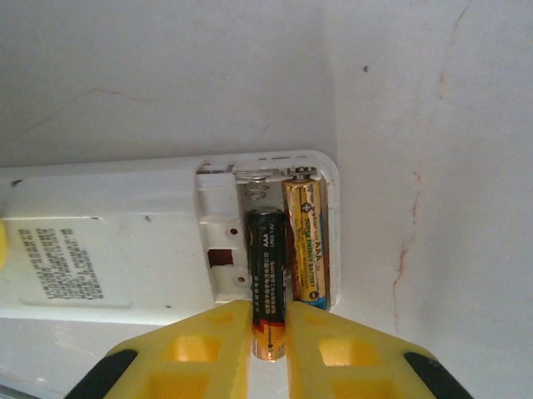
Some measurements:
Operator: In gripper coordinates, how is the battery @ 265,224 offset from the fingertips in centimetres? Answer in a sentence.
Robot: To bring the fingertips to the battery @ 265,224, the gripper must move 0.1 cm left, 2.9 cm up and 0.3 cm forward.
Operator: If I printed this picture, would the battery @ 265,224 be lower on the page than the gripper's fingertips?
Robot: No.
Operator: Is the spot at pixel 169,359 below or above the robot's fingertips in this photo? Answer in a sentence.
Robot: The spot at pixel 169,359 appears below the robot's fingertips in the photo.
